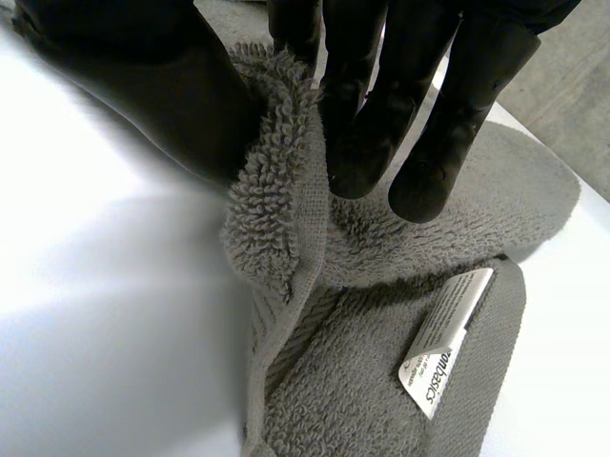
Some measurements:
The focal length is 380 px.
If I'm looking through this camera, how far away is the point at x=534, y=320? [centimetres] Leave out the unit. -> 32.5
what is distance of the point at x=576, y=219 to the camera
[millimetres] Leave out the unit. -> 461
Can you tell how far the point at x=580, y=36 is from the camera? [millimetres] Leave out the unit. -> 562
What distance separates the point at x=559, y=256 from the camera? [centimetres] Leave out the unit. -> 39.4
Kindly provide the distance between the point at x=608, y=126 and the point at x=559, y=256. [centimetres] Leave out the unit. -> 29.7
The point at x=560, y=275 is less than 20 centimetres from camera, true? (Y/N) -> N
